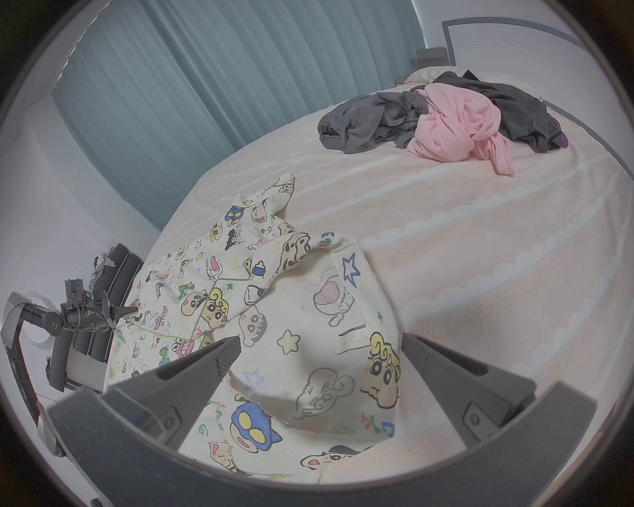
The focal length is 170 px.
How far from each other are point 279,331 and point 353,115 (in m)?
0.35

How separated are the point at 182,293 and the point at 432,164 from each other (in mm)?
450

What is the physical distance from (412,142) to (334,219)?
19.4cm

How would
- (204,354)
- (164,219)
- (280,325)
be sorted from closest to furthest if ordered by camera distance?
(204,354), (280,325), (164,219)

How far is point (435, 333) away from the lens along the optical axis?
10.3 cm

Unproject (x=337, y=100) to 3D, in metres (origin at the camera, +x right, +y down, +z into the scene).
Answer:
(0.160, -1.178, 1.034)

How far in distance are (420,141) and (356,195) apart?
135 millimetres

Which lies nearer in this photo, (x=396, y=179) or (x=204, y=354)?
(x=204, y=354)

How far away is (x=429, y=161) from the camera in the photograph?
0.674 ft

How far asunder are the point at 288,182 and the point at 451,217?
0.27 meters

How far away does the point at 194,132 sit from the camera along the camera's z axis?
1.06m

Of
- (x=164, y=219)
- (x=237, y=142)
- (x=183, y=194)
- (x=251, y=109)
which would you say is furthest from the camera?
(x=164, y=219)

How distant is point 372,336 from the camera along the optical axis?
0.12 metres

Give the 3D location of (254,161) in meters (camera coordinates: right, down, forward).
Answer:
(-0.226, -0.337, 0.560)

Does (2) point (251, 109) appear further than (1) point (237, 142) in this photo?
No

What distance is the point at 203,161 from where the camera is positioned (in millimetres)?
1272

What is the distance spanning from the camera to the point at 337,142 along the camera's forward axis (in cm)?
32.6

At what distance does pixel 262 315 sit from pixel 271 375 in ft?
0.20

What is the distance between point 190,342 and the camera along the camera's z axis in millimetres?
172

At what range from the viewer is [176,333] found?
18.8 cm

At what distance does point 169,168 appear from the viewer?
1231 millimetres

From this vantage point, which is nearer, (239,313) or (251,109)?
(239,313)

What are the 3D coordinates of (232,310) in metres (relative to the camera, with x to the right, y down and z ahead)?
(-0.099, 0.066, 0.184)
